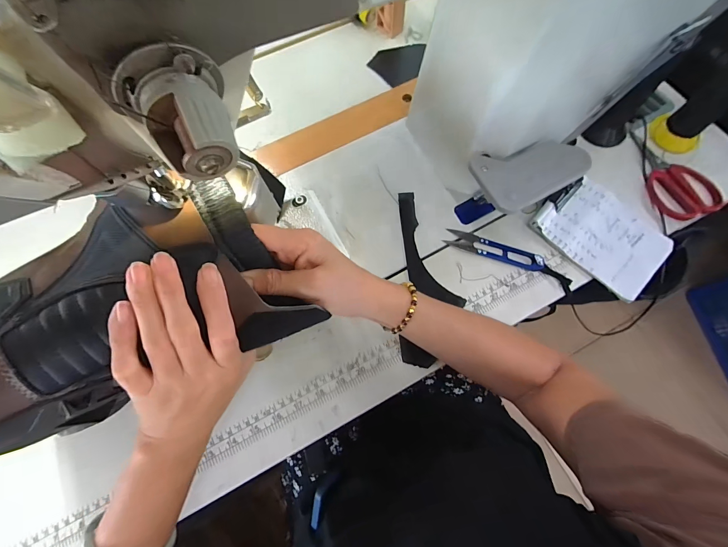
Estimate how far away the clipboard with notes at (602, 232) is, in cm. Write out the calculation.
Edge pixels: (545, 201), (649, 282)
Physical size ≈ 15.9 cm
Size in pixels = √((649 − 545)² + (282 − 201)²) = 132 px
Focal length ≈ 330 px
Distance from the camera = focal length × physical size / size in pixels = 330 × 15.9 / 132 = 39.8 cm
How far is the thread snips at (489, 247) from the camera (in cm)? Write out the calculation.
Edge pixels: (447, 229), (544, 261)
Physical size ≈ 12.6 cm
Size in pixels = √((544 − 447)² + (261 − 229)²) = 102 px
Distance from the camera = focal length × physical size / size in pixels = 330 × 12.6 / 102 = 40.8 cm
